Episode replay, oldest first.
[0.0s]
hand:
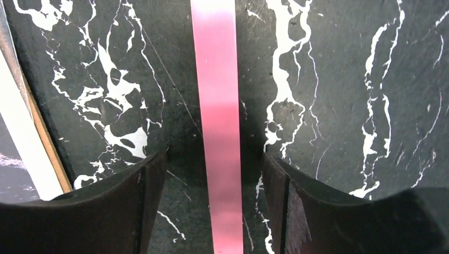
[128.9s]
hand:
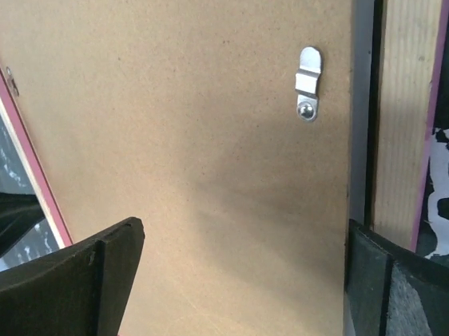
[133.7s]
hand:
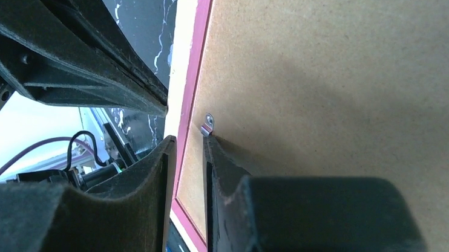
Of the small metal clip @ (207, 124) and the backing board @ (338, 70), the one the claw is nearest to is the small metal clip.
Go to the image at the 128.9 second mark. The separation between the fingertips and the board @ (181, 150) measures 74 mm.
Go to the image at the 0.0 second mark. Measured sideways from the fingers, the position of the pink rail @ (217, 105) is 4 mm right.
